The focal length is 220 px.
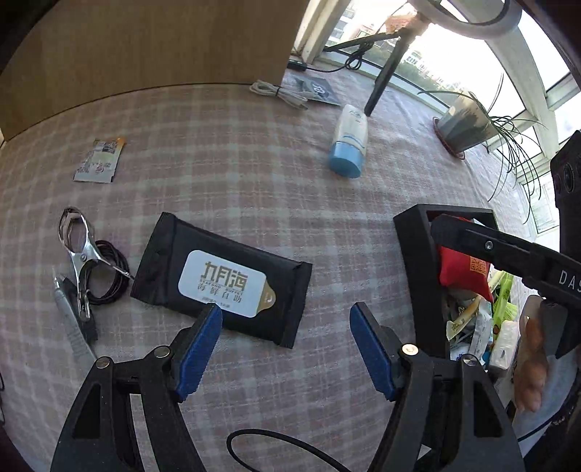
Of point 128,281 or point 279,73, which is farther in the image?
point 279,73

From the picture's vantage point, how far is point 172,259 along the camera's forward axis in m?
0.161

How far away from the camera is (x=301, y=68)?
288mm

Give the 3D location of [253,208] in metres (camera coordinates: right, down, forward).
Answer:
(-0.032, -0.034, 0.207)

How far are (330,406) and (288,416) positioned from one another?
4.5 centimetres

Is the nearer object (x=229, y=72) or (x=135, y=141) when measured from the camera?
(x=135, y=141)

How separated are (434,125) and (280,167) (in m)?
0.436

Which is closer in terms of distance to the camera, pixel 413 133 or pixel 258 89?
pixel 258 89

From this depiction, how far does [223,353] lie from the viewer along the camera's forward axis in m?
0.166

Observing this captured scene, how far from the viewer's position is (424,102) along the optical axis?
0.421 metres

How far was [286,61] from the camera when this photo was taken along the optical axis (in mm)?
227

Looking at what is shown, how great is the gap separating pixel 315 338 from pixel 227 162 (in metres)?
0.192

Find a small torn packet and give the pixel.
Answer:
[98,160]

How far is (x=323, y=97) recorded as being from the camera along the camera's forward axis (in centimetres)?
28.4

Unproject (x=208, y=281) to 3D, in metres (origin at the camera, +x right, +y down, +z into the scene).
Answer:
(-0.061, 0.029, 0.165)

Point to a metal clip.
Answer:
(78, 254)

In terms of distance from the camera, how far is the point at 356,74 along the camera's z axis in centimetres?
34.9

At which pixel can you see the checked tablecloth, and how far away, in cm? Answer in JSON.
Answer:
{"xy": [254, 174], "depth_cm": 21.7}

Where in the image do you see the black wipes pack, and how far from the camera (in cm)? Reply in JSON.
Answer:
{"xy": [221, 280], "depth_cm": 16.8}

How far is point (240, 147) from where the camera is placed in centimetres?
22.1

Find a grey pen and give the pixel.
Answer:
(72, 323)

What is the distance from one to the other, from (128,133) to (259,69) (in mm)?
187
